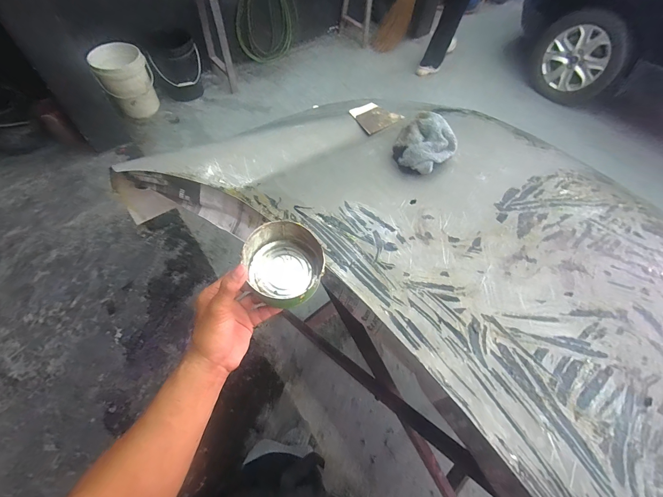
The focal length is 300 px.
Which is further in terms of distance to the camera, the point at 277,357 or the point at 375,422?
the point at 277,357

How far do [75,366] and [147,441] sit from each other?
1.355 meters

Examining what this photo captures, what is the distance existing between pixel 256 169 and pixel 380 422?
3.687 ft

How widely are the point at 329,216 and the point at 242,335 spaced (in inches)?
12.19

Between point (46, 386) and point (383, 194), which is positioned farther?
point (46, 386)

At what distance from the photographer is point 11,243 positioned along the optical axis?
150.7cm

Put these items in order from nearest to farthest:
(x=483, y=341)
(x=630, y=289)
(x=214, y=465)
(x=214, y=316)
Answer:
(x=214, y=316) < (x=483, y=341) < (x=630, y=289) < (x=214, y=465)

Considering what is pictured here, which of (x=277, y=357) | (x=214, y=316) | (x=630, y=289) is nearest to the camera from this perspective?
(x=214, y=316)

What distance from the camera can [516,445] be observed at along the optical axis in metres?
0.425

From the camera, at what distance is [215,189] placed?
0.674 meters

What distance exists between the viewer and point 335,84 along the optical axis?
2.453 m

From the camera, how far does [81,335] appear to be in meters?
1.355

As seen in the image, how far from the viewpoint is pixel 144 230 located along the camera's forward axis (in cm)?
160.6

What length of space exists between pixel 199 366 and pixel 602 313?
2.118 ft

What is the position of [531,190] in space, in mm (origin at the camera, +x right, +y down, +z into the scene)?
(441, -128, 672)

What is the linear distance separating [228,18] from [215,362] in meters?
2.719

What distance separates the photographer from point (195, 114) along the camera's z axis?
2075 millimetres

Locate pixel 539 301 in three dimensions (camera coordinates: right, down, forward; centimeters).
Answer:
(36.7, 9.4, 53.6)

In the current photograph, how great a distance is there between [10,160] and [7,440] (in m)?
1.475

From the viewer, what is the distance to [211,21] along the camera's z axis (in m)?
2.026

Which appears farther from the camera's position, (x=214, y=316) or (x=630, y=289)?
(x=630, y=289)

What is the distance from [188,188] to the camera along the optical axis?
686mm

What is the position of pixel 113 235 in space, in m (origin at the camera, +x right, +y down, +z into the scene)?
(-1.135, -0.068, 1.581)
